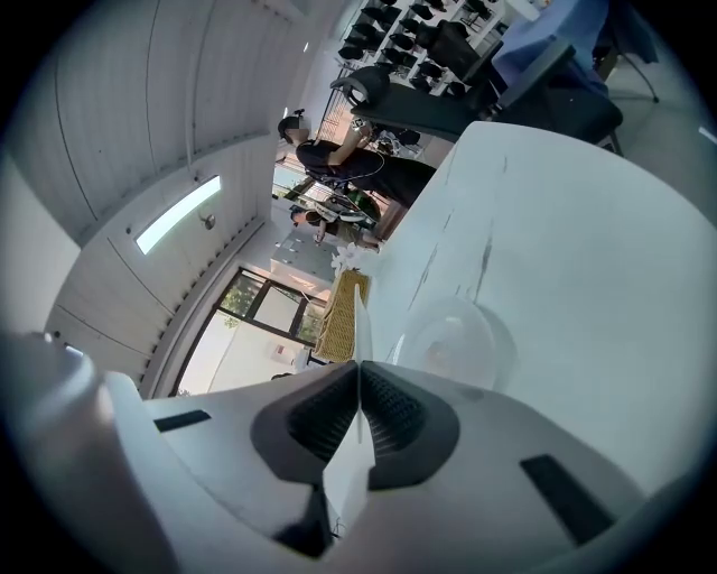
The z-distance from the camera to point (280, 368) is 2276 millimeters.
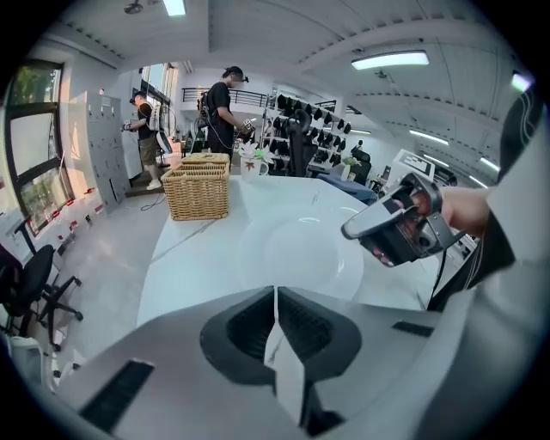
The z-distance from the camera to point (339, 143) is 2794 millimeters.
